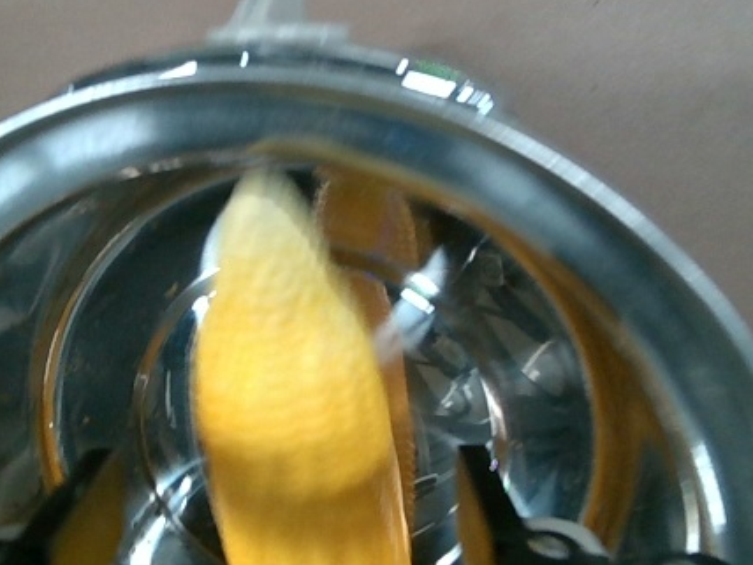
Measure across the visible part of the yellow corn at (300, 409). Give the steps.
Actual span ≈ 5.1 cm
Edge pixels: (193, 427), (386, 396)
Span in pixels = sqrt((386 - 193)^2 + (427 - 396)^2) = 195 px
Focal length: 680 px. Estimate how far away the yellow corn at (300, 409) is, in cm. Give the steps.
Distance from the camera = focal length * actual span / span in pixels = 680 * 5.1 / 195 = 17.8 cm
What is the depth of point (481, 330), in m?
0.193
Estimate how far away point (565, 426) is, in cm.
18.7
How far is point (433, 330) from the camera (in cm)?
19.7
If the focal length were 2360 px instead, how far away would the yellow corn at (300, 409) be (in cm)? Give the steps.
Distance from the camera = focal length * actual span / span in pixels = 2360 * 5.1 / 195 = 61.7 cm
